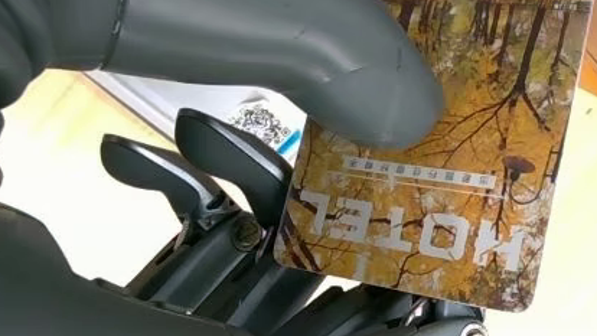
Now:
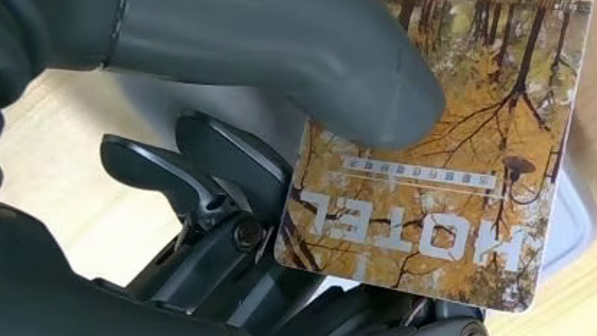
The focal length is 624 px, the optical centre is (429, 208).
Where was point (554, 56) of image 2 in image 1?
moved
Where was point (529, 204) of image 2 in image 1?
moved
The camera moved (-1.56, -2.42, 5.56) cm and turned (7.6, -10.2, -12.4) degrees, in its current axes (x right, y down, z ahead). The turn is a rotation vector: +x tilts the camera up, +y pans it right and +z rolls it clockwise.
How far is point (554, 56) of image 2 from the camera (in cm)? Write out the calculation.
Same point in image 1: it moved, so can't triangulate
Depth ≈ 12.9 cm
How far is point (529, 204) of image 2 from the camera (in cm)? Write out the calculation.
Same point in image 1: it moved, so can't triangulate
Depth ≈ 12.7 cm
